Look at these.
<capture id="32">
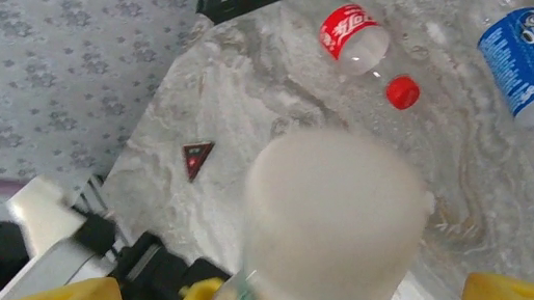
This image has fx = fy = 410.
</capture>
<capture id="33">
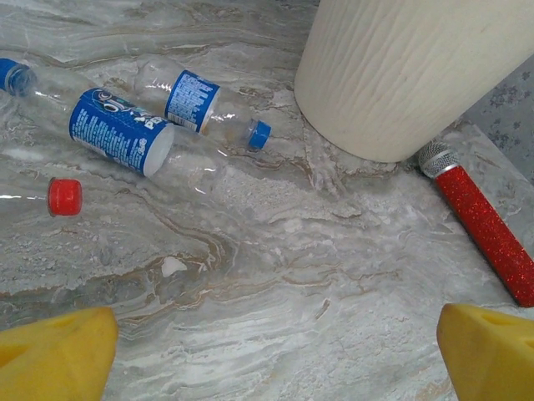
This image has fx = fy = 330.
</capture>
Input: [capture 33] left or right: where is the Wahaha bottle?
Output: left
